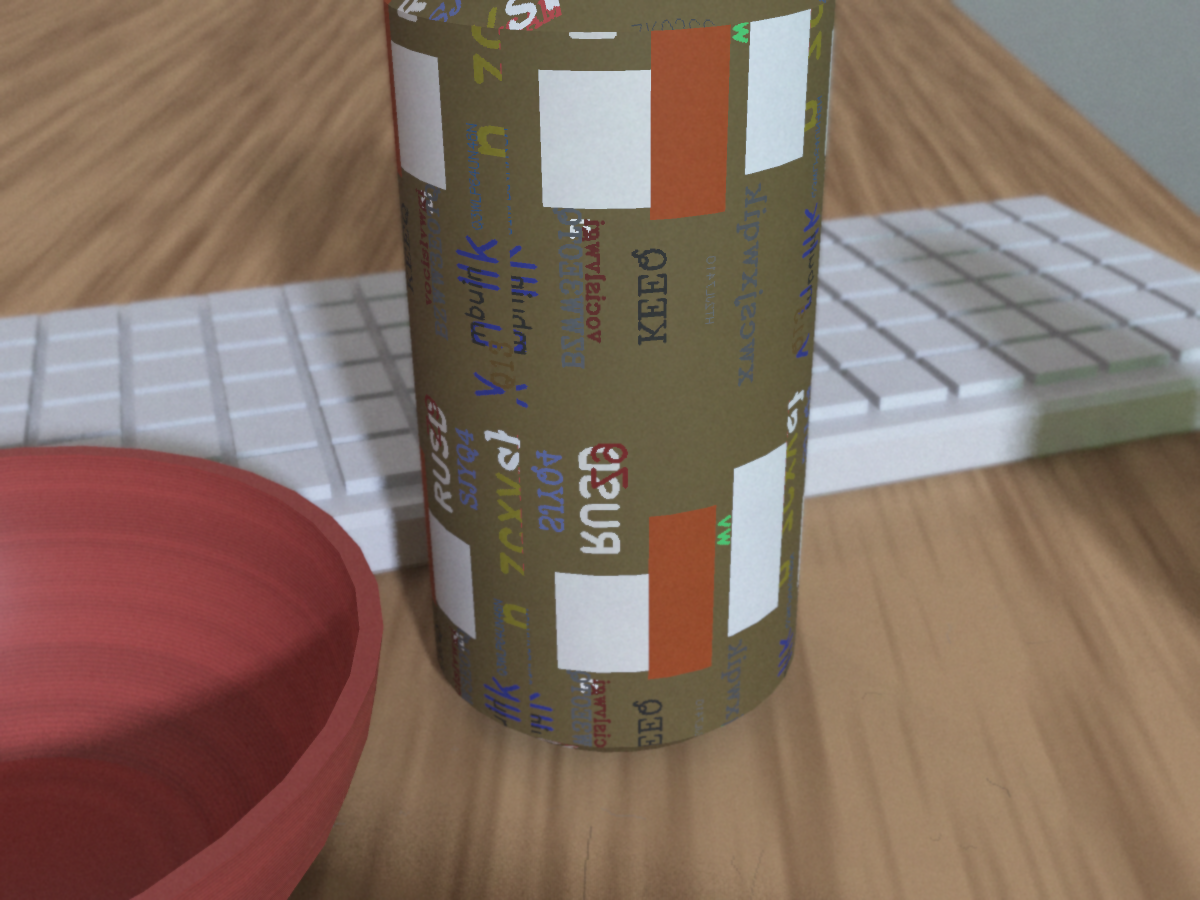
The extra depth of the point at 1059,280 over the point at 466,436 is 159 millimeters.
The extra depth of the point at 388,123 over the point at 529,281 is 392 millimeters.
The extra depth of the point at 1109,692 over the point at 726,10 is 66 millimeters.
The camera sees the point at 701,639 at a depth of 208 millimeters.
